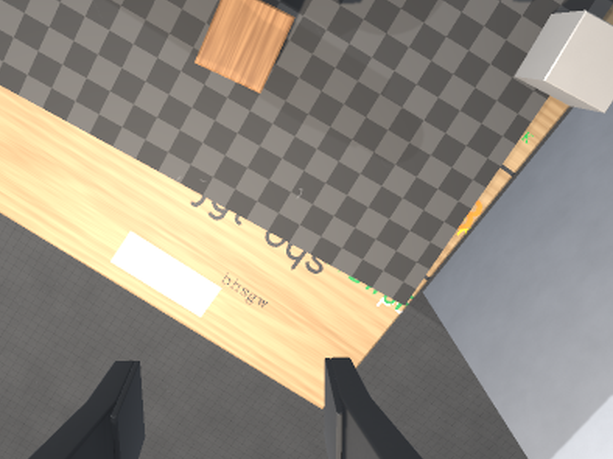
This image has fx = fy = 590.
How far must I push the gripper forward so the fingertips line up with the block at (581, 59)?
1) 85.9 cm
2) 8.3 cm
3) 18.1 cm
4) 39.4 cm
3)
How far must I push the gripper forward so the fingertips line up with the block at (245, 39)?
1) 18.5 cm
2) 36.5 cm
1)
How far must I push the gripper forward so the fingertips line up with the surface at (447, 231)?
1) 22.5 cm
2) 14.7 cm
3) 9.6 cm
1)
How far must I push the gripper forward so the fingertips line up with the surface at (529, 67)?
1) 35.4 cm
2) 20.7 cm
2)
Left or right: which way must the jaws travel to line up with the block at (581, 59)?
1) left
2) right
2)
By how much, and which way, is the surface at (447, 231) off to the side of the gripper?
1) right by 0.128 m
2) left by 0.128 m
1)
